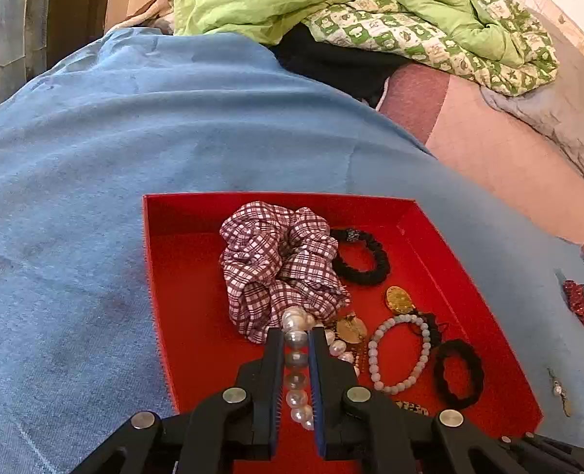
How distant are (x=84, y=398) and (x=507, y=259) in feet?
1.590

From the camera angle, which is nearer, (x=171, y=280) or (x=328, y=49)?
(x=171, y=280)

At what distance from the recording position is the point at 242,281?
0.476 ft

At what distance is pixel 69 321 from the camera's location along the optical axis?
125 millimetres

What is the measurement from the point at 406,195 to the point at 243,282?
0.904 ft

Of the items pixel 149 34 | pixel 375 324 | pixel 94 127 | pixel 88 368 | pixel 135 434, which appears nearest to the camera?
pixel 135 434

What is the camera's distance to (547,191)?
528 mm

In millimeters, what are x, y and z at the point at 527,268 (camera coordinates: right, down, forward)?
(374, 42, 363)

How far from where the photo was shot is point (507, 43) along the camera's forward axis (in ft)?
1.258

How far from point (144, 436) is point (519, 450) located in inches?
7.39

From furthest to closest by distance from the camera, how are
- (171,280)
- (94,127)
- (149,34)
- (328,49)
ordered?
(328,49) > (149,34) > (94,127) > (171,280)

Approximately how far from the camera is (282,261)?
0.174 metres

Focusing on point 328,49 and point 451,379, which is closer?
point 451,379

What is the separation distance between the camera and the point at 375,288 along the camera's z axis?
219 mm

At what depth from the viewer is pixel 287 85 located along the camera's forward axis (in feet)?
1.284

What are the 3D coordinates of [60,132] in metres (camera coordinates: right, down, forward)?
(-0.214, -0.101, 0.203)

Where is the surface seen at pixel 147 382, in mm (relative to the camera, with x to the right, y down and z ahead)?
(-73, 71, 123)

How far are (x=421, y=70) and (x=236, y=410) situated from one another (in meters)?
0.631

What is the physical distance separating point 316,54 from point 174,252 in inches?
19.70

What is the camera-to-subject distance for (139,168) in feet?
0.697

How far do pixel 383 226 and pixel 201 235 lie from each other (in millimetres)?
171

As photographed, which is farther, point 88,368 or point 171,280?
point 171,280

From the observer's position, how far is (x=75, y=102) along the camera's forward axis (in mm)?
238
